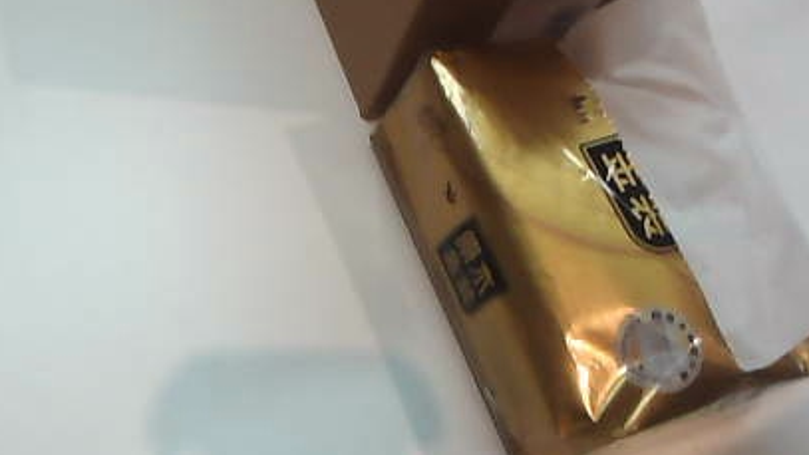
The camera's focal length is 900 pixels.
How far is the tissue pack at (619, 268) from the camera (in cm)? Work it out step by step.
Real size ~ 12.5 cm
Endpoints: (523, 47), (683, 415)
Size in the image = sqrt((683 - 523)**2 + (415 - 47)**2) = 401 px
Distance from the camera = focal length * real size / size in the image = 900 * 12.5 / 401 = 28.1 cm
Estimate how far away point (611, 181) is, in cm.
27.8
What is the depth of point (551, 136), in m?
0.28
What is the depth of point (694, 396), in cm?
25.6
